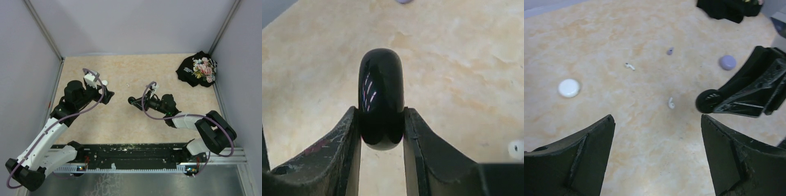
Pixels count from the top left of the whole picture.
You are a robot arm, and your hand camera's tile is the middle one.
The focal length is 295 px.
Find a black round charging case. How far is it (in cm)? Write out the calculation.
Pixel: (380, 87)
Opposite edges: (380, 48), (382, 149)
Size in pixels = √((382 − 380)² + (149 − 48)²) = 101 px
Actual size ≈ 4.8 cm
Distance from the camera = focal length × actual size / size in pixels = 295 × 4.8 / 101 = 14.0 cm
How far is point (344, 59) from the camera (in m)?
0.44
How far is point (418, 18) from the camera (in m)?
0.42
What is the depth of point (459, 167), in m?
0.07
